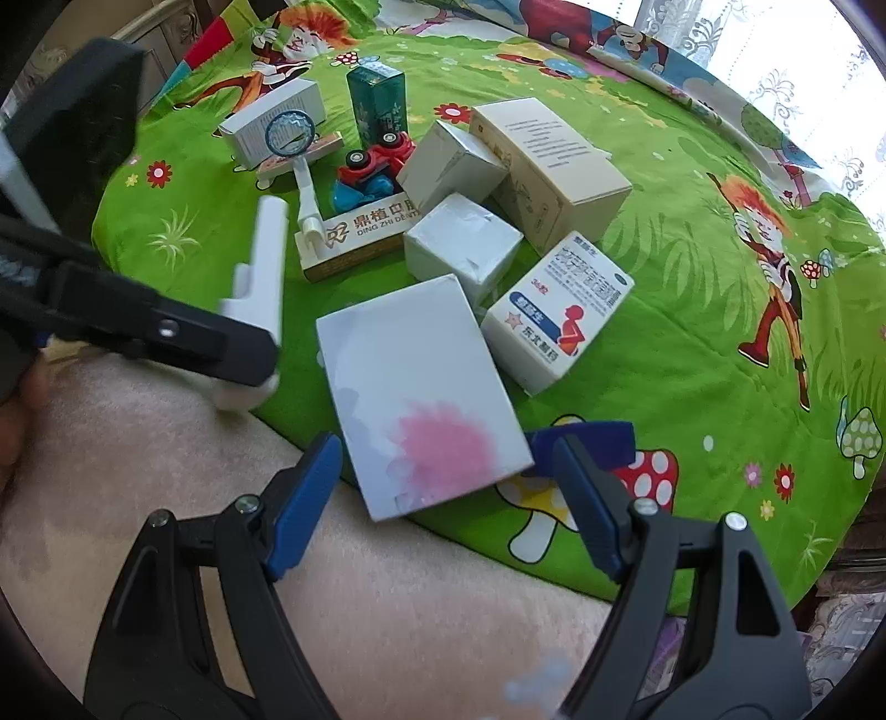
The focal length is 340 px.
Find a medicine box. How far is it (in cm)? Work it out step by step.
Pixel: (560, 309)
Edges: (522, 278), (589, 346)
Size in the image = √((589 - 522)² + (346 - 278)²) = 95 px
True size ≈ 4.1 cm
Distance from the camera = focal length × true size / size in the image = 340 × 4.1 / 95 = 14.7 cm
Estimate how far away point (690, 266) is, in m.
0.197
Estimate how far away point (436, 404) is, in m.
0.128
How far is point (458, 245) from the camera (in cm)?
15.3
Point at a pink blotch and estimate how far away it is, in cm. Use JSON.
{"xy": [448, 451], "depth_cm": 12.2}
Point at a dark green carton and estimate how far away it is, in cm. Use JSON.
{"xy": [376, 105], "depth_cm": 16.6}
